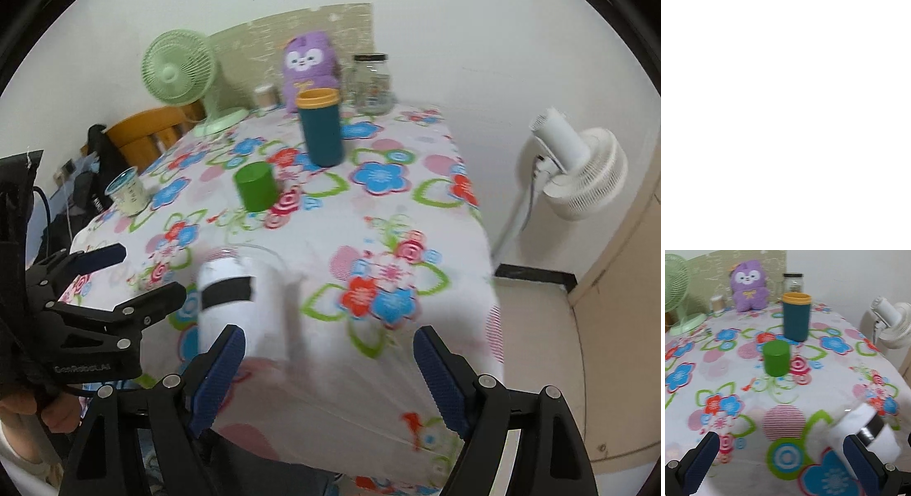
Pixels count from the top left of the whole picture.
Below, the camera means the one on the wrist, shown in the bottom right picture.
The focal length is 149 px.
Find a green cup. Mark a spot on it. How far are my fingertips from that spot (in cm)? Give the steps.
Where the fingertips would meet: pixel (780, 429), depth ≈ 13.1 cm
Green cup: pixel (776, 359), depth ≈ 23.2 cm
Forward = object depth − fingertip depth = 23.2 − 13.1 = 10.1 cm
Right of the fingertips ≈ -0.5 cm
Down from the fingertips ≈ -8.5 cm
Distance = √(forward² + right² + down²) = √(10.1² + (-0.5)² + (-8.5)²) = 13.2 cm
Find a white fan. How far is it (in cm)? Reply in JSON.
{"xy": [897, 324], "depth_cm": 49.6}
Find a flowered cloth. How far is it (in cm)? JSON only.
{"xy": [740, 391], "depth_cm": 23.9}
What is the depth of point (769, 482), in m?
0.148
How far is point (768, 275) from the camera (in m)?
0.481
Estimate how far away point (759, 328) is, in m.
0.385
